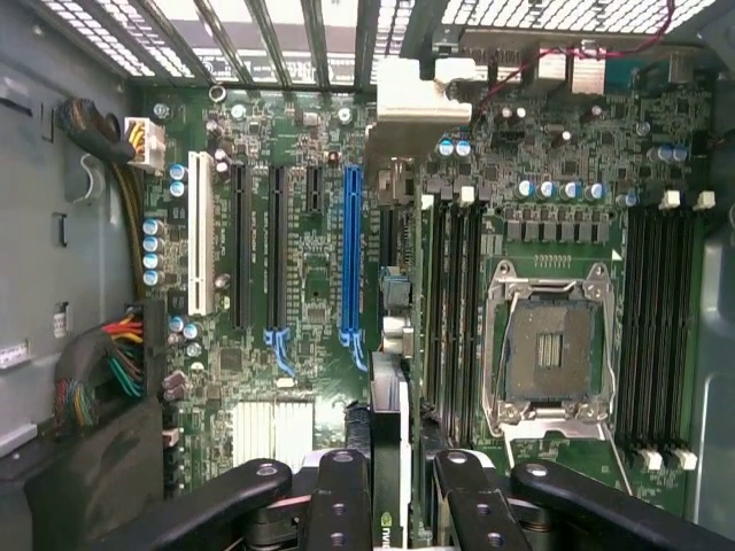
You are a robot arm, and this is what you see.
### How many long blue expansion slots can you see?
One.

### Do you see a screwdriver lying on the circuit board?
No, there isn't one.

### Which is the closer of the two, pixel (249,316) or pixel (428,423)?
pixel (428,423)

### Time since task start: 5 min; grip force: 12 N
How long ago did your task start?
5 minutes ago.

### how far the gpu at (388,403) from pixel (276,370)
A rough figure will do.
around 14 centimeters

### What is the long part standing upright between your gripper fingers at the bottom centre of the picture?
It is a graphics card, seen edge-on.

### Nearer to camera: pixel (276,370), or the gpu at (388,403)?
the gpu at (388,403)

